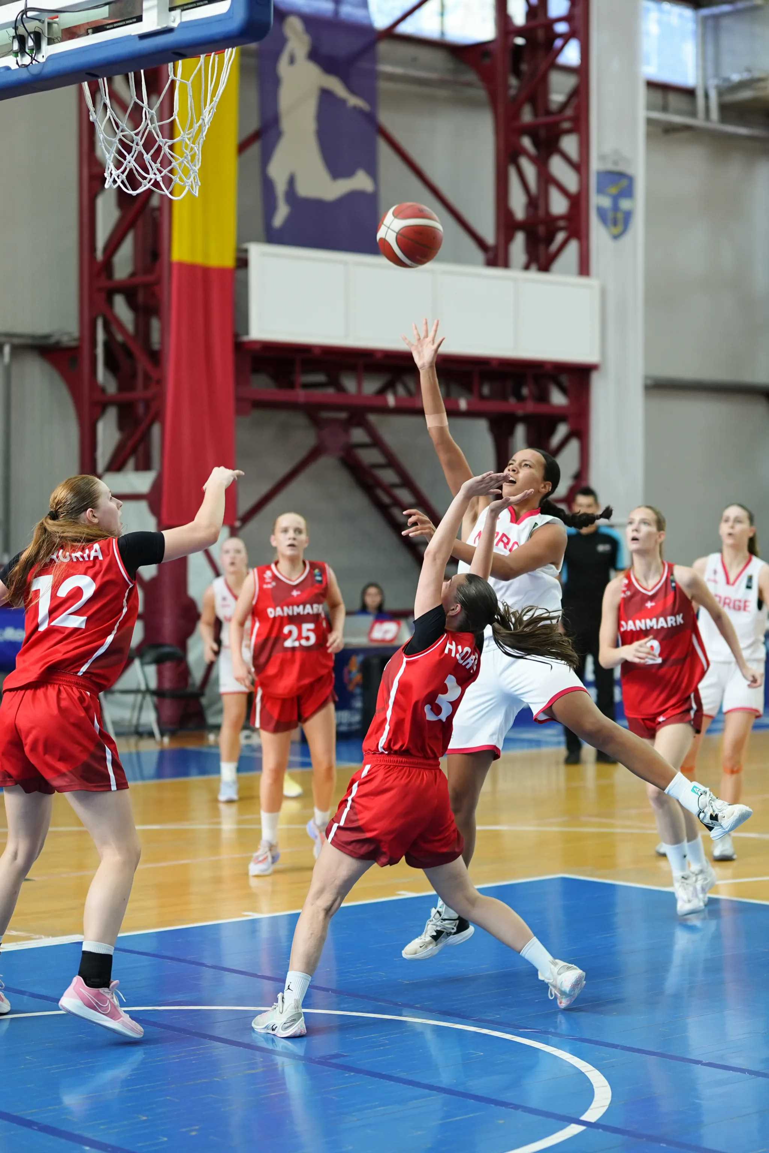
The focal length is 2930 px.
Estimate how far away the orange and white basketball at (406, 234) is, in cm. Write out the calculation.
Edges: (376, 235), (443, 234)
Real size: about 29.6 cm
Apparent size = sqrt((443 - 376)^2 + (235 - 234)^2) = 67 px
Depth = focal length * real size / apparent size = 2930 * 29.6 / 67 = 1294.4 cm
